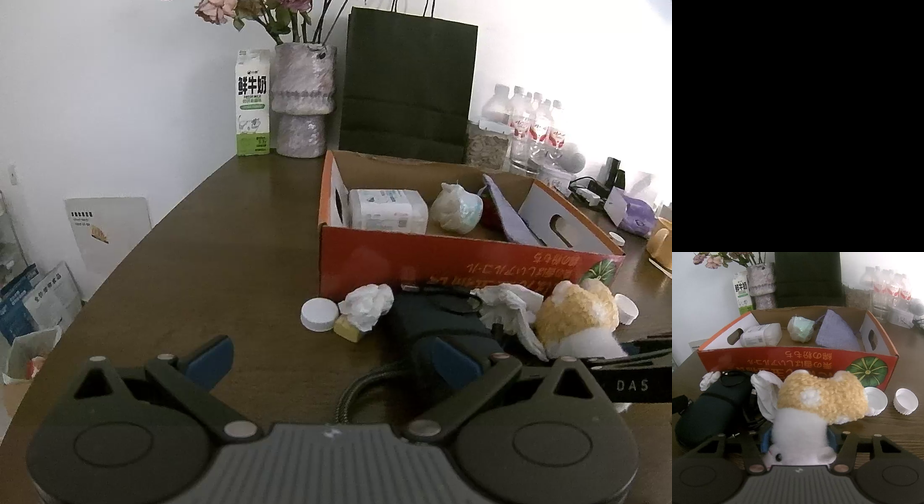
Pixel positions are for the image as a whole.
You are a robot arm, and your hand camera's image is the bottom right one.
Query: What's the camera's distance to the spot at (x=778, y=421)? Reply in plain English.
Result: The camera sees the spot at (x=778, y=421) at a depth of 0.12 m.
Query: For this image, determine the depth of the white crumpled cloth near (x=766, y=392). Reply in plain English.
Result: The white crumpled cloth near (x=766, y=392) is at a depth of 0.18 m.
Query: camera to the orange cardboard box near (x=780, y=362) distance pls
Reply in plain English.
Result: The orange cardboard box near (x=780, y=362) sits 0.20 m from the camera.
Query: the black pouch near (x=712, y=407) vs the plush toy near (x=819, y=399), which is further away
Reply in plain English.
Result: Comparing the black pouch near (x=712, y=407) with the plush toy near (x=819, y=399), the object at greater depth is the black pouch.
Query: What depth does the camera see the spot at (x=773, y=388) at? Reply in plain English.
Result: The distance between the camera and the spot at (x=773, y=388) comes out to 0.18 m.
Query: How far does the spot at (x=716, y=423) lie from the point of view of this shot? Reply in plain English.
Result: The camera is separated from the spot at (x=716, y=423) by 0.14 m.
